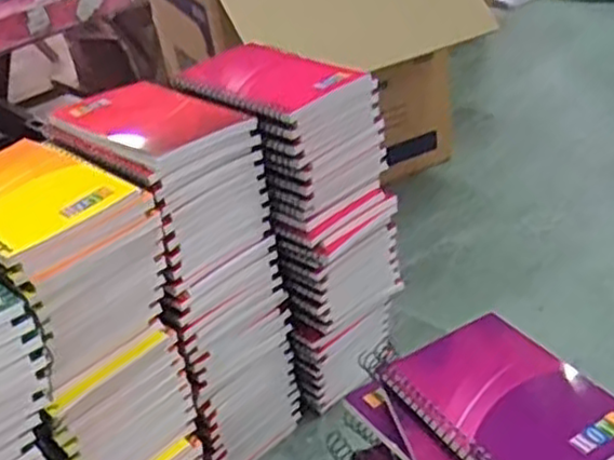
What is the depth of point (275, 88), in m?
0.540
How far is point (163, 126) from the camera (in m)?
0.502
